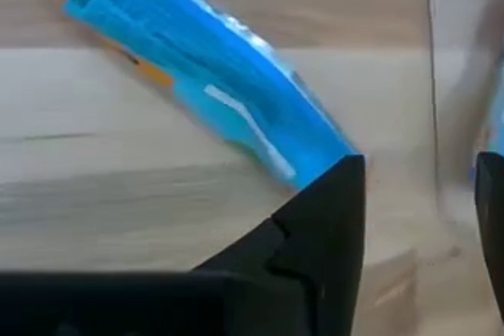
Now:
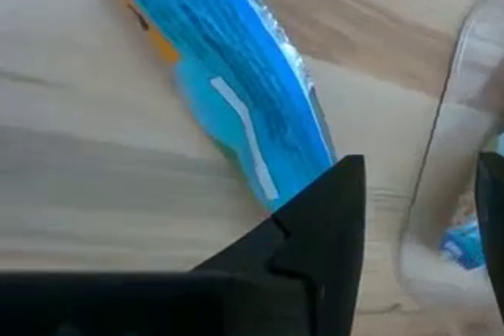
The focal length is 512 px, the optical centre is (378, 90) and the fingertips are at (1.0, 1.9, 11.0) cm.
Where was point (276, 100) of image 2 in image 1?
[263, 89]
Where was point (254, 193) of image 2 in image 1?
[274, 175]
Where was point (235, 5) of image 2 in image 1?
[200, 20]
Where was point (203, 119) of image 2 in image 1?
[213, 125]
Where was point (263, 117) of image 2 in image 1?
[258, 107]
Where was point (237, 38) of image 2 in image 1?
[211, 47]
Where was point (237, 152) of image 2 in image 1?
[249, 145]
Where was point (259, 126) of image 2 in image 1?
[257, 115]
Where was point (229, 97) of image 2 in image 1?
[224, 99]
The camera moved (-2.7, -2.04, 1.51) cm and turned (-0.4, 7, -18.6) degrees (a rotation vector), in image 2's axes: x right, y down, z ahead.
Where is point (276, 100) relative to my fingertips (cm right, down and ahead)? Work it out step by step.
Same point in image 1: (263, 89)
Lens distortion: small
Corrected for the turn = (263, 89) rotated by (0.4, -7, 18.6) degrees = (203, 37)
Parallax in x = 203 - 276 = -73 px
Pixels from centre = 203 - 378 = -175 px
Depth = (focal length * move right - pixels from centre * move ahead) / parallax = (512 * (-2.7) - (-175) * 1.51) / (-73) = (-1382.4 - (-264.25)) / (-73) = -1118.15 / (-73) = 15.3 cm
Right of the camera = (x - centre x) * depth / focal length = (276 - 378) * 15.3 / 512 = -3.0 cm
Down from the camera = (y - centre y) * depth / focal length = (100 - 90) * 15.3 / 512 = 0.3 cm
From the fingertips = (right, down, depth) - fingertips = (-3.0, 0.3, 15.3) - (1.0, 1.9, 11.0) = (-4.0, -1.6, 4.3) cm
Between the fingers? no
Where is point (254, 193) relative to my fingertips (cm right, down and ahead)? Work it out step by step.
Same point in image 1: (274, 175)
Lens distortion: small
Corrected for the turn = (274, 175) rotated by (0.4, -7, 18.6) degrees = (186, 125)
Parallax in x = 186 - 254 = -68 px
Pixels from centre = 186 - 378 = -192 px
Depth = (focal length * move right - pixels from centre * move ahead) / parallax = (512 * (-2.7) - (-192) * 1.51) / (-68) = (-1382.4 - (-289.92)) / (-68) = -1092.48 / (-68) = 16.1 cm
Right of the camera = (x - centre x) * depth / focal length = (254 - 378) * 16.1 / 512 = -3.9 cm
Down from the camera = (y - centre y) * depth / focal length = (193 - 90) * 16.1 / 512 = 3.2 cm
From the fingertips = (right, down, depth) - fingertips = (-3.9, 3.2, 16.1) - (1.0, 1.9, 11.0) = (-4.9, 1.3, 5.1) cm
Between the fingers? no
